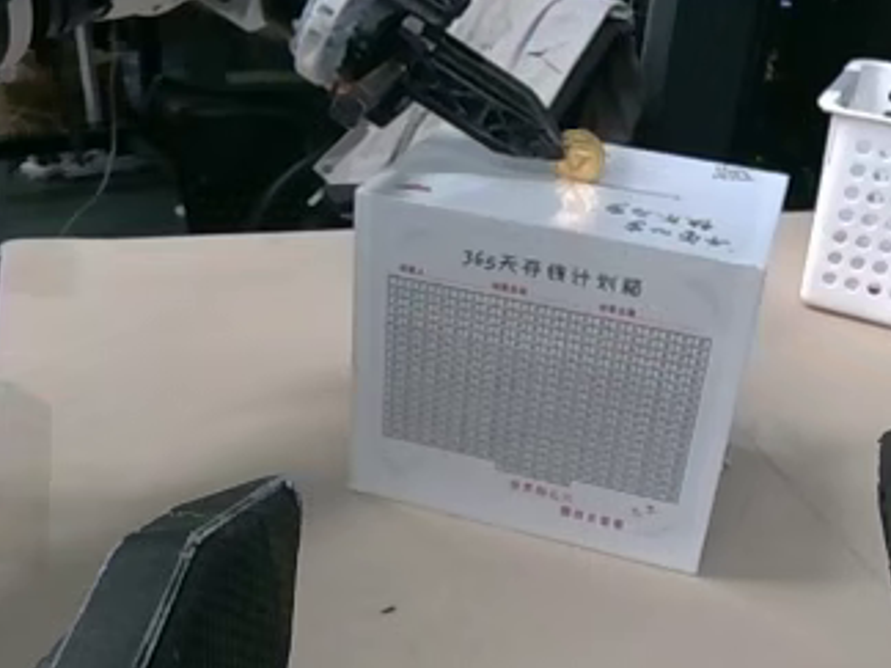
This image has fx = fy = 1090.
true width of the white box @ [554, 328] = 16.0 cm.
